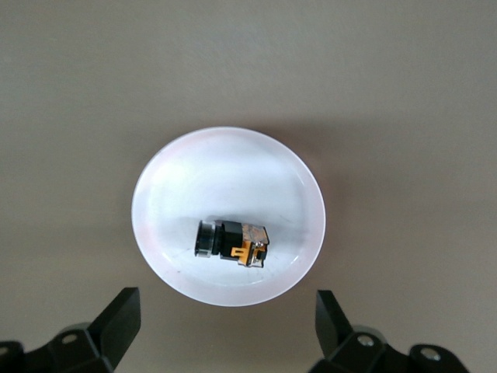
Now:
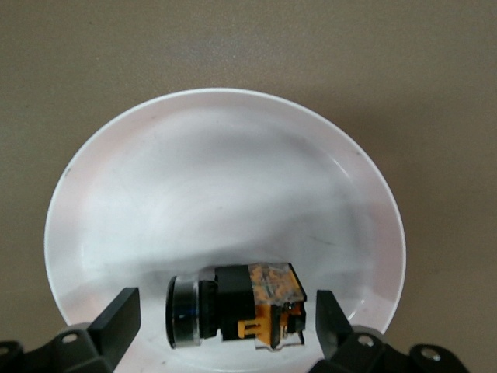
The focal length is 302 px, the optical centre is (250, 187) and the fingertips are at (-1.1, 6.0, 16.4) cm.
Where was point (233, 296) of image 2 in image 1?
[232, 234]
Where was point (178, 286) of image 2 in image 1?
[204, 225]
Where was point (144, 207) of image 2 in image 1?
[190, 179]
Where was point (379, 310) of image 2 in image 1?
[306, 261]
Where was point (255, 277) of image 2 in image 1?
[244, 229]
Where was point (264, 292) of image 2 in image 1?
[248, 236]
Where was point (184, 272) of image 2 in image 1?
[204, 220]
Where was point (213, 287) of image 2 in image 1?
[222, 229]
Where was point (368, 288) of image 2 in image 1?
[303, 249]
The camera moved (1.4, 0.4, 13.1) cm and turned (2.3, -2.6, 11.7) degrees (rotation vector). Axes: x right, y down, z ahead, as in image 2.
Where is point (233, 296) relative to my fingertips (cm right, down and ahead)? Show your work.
Same point in image 1: (232, 234)
Lens distortion: small
With the camera's turn undone = (232, 234) rotated by (-2.3, 2.6, -11.7) degrees = (257, 248)
Disparity in y = 248 − 296 = -48 px
Pixels from centre = 248 − 187 = 61 px
Depth = (focal length × move down − pixels from centre × move ahead) ÷ disparity = (302 × 0.4 − 61 × 13.1) ÷ (-48) = (120.8 − 799.1) ÷ (-48) = -678.3 ÷ (-48) = 14.1 cm
Right of the camera = (x − centre x) × depth ÷ focal length = (233 − 250) × 14.1 ÷ 302 = -0.8 cm
Down from the camera = (y − centre y) × depth ÷ focal length = (296 − 187) × 14.1 ÷ 302 = 5.1 cm
Offset = (right, down, depth) − fingertips = (-0.8, 5.1, 14.1) − (-1.1, 6.0, 16.4) = (0.3, -0.9, -2.3) cm
Between the fingers? maybe
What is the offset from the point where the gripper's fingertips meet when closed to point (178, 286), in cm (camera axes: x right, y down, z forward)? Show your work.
Same point in image 1: (204, 225)
Lens distortion: small
With the camera's turn undone = (204, 225) rotated by (-2.3, 2.6, -11.7) degrees = (227, 244)
Disparity in x = 227 − 178 = 49 px
Pixels from centre = 227 − 250 = -23 px
Depth = (focal length × move right − pixels from centre × move ahead) ÷ disparity = (302 × 1.4 − (-23) × 13.1) ÷ 49 = (422.8 − (-301.3)) ÷ 49 = 724.1 ÷ 49 = 14.8 cm
Right of the camera = (x − centre x) × depth ÷ focal length = (178 − 250) × 14.8 ÷ 302 = -3.5 cm
Down from the camera = (y − centre y) × depth ÷ focal length = (286 − 187) × 14.8 ÷ 302 = 4.9 cm
Offset = (right, down, depth) − fingertips = (-3.5, 4.9, 14.8) − (-1.1, 6.0, 16.4) = (-2.4, -1.1, -1.6) cm
Between the fingers? maybe
